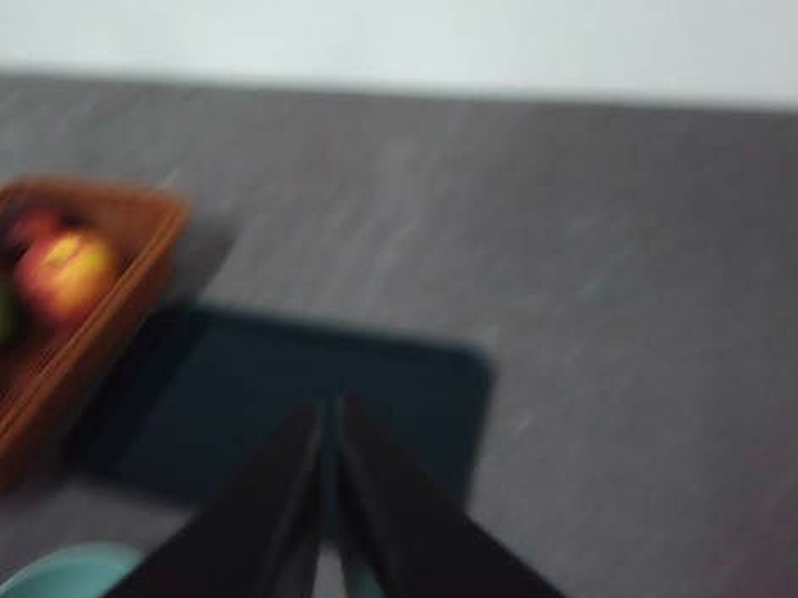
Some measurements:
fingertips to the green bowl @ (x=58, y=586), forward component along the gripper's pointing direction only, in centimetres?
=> 20.3 cm
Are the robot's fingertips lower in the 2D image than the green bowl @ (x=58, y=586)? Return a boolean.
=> false
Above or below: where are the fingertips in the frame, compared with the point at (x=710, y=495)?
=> above
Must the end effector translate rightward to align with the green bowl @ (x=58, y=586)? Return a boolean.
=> false
